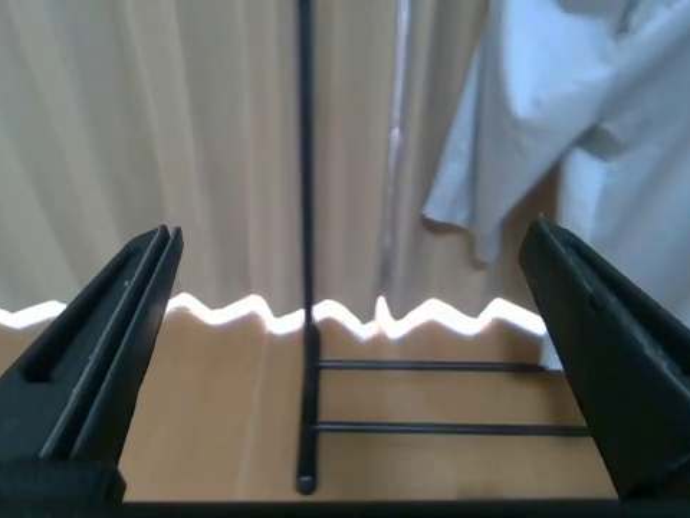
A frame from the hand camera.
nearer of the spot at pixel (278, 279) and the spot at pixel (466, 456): the spot at pixel (466, 456)
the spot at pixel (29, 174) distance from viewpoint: 958mm
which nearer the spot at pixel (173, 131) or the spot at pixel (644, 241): the spot at pixel (644, 241)
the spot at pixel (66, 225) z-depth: 1030mm
